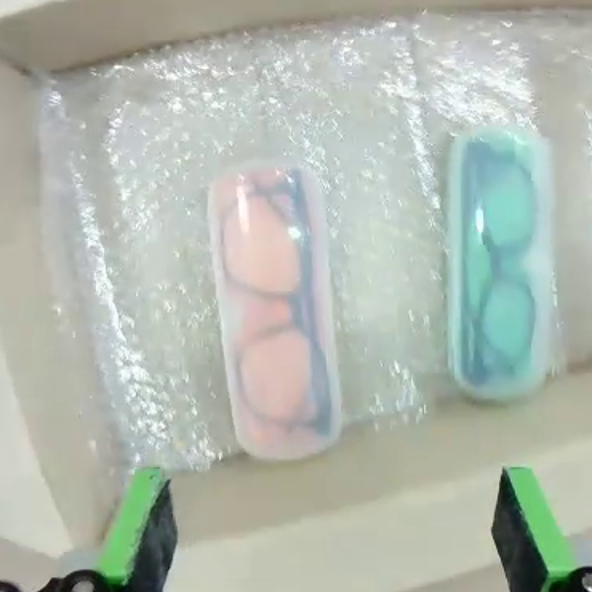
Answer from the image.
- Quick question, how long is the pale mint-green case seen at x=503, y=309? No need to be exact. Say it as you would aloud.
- fifteen centimetres
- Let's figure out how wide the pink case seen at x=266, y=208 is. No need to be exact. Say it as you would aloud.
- six centimetres
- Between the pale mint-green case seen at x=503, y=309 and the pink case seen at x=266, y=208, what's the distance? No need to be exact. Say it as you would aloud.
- fourteen centimetres
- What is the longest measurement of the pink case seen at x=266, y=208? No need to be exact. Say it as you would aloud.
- sixteen centimetres
